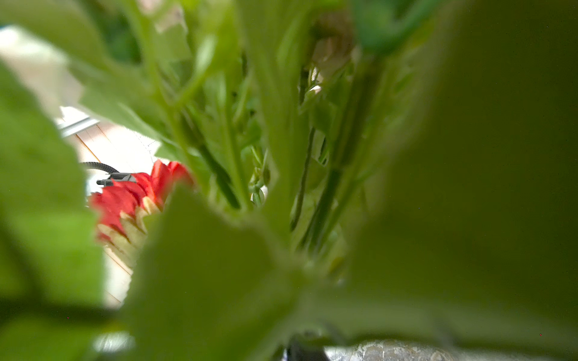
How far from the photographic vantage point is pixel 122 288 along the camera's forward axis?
5.9 centimetres

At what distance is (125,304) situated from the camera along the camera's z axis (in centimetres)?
6.3

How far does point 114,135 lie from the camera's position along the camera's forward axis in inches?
23.37

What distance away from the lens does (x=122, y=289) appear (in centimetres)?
5.9
